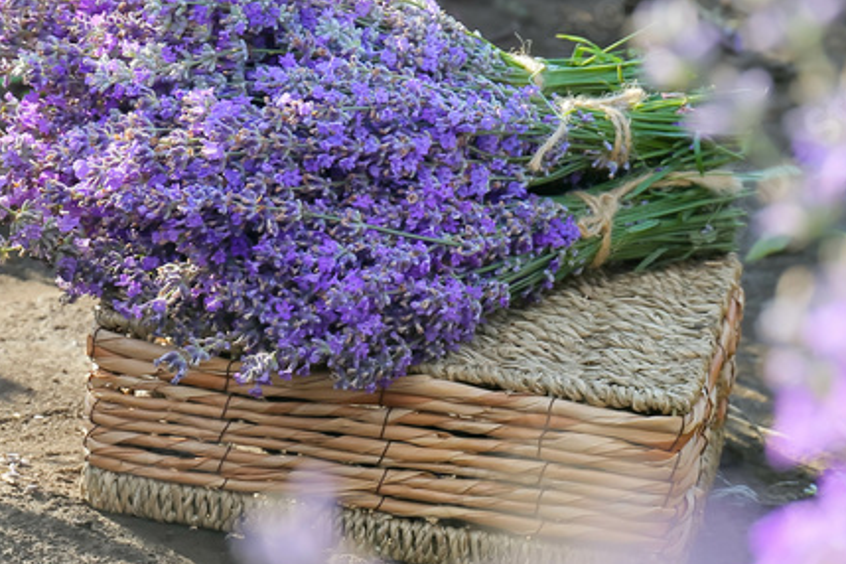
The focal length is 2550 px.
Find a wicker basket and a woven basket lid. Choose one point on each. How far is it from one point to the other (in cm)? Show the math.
Wicker basket: pixel (456, 430), depth: about 120.4 cm
Woven basket lid: pixel (608, 340), depth: about 123.6 cm
Offset across the image: about 8.5 cm
Depth offset = 123.6 - 120.4 = 3.2 cm
Total distance = sqrt(offset across the image^2 + depth offset^2) = sqrt(8.5^2 + 3.2^2) = 9.1 cm
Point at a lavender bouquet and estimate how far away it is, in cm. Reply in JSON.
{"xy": [277, 139], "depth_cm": 118.3}
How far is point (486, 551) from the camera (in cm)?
122.0
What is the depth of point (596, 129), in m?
1.293
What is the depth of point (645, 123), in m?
1.316
